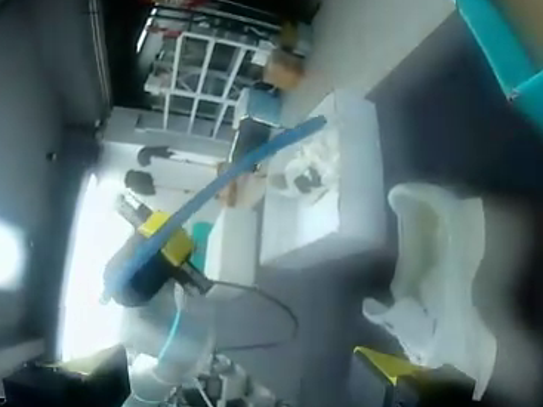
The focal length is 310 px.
the point at (441, 307) observed depth = 26 centimetres
the point at (237, 135) observed depth = 179 centimetres
which farther the point at (70, 9) vs the point at (113, 142) = The point at (113, 142)
